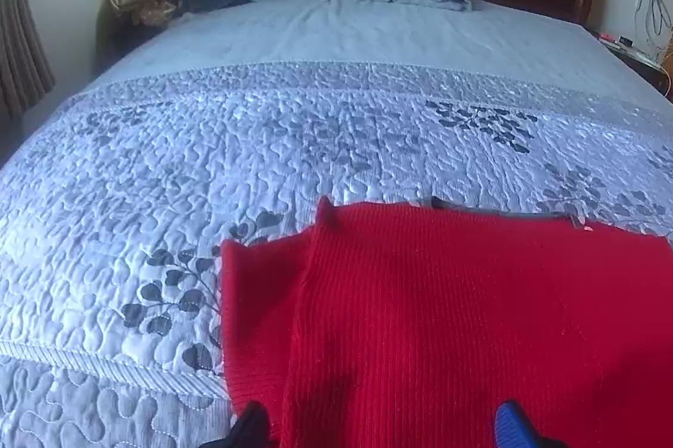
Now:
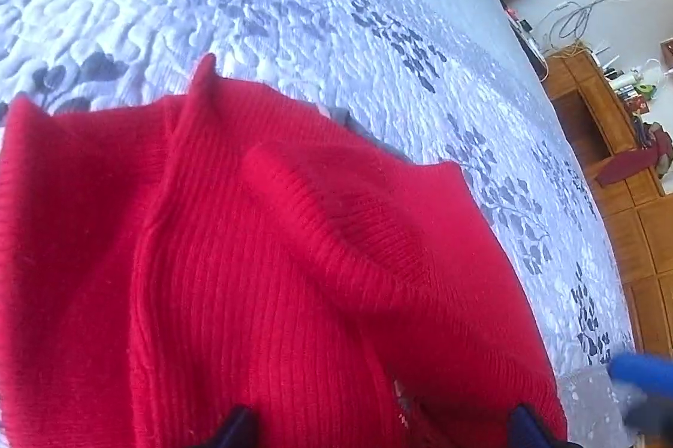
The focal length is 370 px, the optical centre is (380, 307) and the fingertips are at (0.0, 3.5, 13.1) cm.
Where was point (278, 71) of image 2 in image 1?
[382, 189]
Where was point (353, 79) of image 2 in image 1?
[447, 172]
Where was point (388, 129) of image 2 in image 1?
[483, 197]
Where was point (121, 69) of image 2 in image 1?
[280, 218]
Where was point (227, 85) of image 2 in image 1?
[340, 210]
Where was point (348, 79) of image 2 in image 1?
[442, 174]
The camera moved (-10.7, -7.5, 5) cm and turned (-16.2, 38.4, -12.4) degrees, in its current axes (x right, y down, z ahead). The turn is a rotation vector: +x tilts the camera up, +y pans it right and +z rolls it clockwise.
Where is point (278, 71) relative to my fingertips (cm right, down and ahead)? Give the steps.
In image 1: (382, 189)
Lens distortion: too large to triangulate
Estimated depth ≈ 20.2 cm
Right of the camera ≈ -6.8 cm
Down from the camera ≈ -15.6 cm
From the fingertips = (right, down, depth) - fingertips = (-6.8, -15.6, 20.2) - (0.0, 3.5, 13.1) = (-6.8, -19.1, 7.1) cm
Between the fingers? no
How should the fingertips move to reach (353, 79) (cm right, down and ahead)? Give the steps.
In image 1: (447, 172)
Lens distortion: too large to triangulate
Estimated depth ≈ 26.9 cm
Right of the camera ≈ -2.3 cm
Down from the camera ≈ -19.2 cm
From the fingertips = (right, down, depth) - fingertips = (-2.3, -19.2, 26.9) - (0.0, 3.5, 13.1) = (-2.3, -22.7, 13.8) cm
Between the fingers? no
